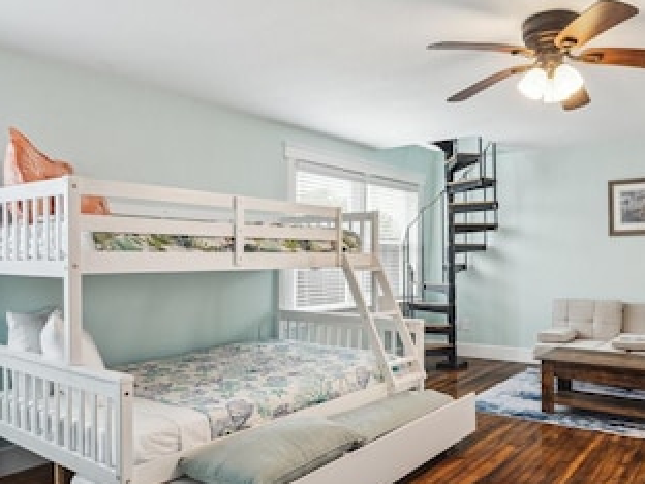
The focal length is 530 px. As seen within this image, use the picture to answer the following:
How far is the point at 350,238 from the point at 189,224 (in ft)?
3.59

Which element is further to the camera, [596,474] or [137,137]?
[137,137]

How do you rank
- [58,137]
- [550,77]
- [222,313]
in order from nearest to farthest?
[550,77] → [58,137] → [222,313]

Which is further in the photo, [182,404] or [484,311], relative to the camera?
[484,311]

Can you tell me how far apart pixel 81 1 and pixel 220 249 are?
4.05 ft

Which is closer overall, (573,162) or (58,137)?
(58,137)

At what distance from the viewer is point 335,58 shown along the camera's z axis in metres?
3.11

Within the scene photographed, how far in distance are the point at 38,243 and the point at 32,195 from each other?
21 cm

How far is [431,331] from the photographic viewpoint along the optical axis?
5.48 metres

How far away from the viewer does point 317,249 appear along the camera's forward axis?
3251 millimetres

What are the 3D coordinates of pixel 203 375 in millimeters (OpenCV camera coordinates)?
(-629, 755, 3162)

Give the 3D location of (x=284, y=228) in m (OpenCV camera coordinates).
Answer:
(-0.18, -0.07, 3.00)

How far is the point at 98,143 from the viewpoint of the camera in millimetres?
3577

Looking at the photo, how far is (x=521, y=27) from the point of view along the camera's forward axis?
2.44 metres

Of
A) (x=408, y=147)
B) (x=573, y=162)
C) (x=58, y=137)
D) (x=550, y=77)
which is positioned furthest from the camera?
(x=408, y=147)

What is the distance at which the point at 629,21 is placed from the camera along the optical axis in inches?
92.4

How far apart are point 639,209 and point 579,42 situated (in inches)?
125

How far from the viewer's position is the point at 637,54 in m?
2.17

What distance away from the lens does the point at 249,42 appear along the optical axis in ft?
9.73

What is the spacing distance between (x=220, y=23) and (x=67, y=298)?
145 cm

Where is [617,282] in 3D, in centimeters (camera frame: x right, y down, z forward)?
(290, 40, 476)

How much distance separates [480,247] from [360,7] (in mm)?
3473

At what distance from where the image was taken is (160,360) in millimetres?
3578
